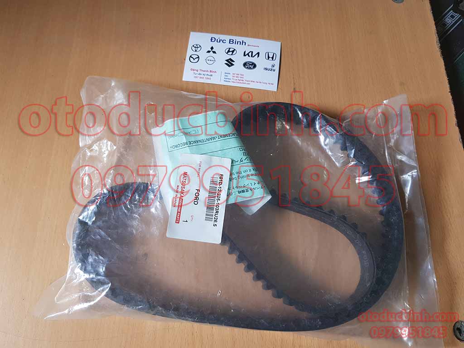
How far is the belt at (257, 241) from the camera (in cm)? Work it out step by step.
Endpoints: (76, 221), (403, 221)
Physical size ≈ 26.6 cm
Apparent size = 403 - 76 = 327 px
Focal length ≈ 350 px
Depth = focal length × physical size / apparent size = 350 × 26.6 / 327 = 28.5 cm
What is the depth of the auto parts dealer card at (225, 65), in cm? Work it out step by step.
Endpoints: (185, 56), (279, 67)
Physical size ≈ 9.1 cm
Apparent size = √((279 - 185)² + (67 - 56)²) = 95 px
Depth = focal length × physical size / apparent size = 350 × 9.1 / 95 = 33.5 cm
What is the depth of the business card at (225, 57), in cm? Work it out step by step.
Endpoints: (185, 56), (279, 67)
Physical size ≈ 9.1 cm
Apparent size = √((279 - 185)² + (67 - 56)²) = 95 px
Depth = focal length × physical size / apparent size = 350 × 9.1 / 95 = 33.5 cm
